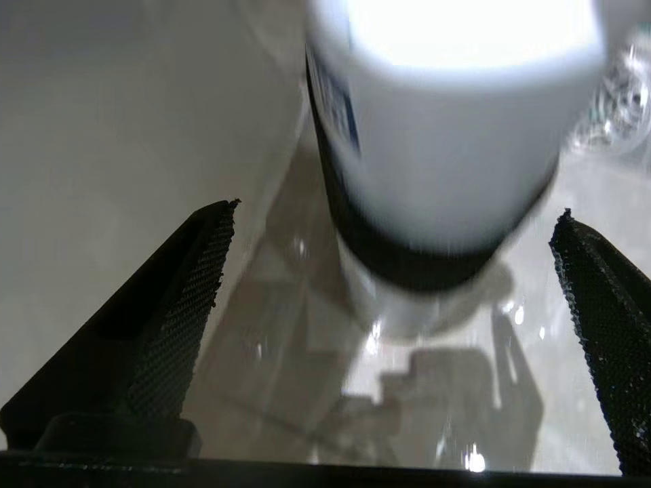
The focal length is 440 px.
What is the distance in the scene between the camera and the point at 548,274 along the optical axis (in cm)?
28.6

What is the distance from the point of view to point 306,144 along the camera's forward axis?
1.041ft

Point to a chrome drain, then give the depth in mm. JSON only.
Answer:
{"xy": [621, 108], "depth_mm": 311}

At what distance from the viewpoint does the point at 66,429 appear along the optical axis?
0.198 feet

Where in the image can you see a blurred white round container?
(451, 135)

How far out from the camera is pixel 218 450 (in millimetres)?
272

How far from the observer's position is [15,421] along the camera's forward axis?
64mm

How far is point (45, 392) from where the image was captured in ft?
0.221

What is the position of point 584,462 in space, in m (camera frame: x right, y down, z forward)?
(0.152, 0.128, 0.246)

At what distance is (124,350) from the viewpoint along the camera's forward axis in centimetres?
7.5

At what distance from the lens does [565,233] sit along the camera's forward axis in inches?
4.27
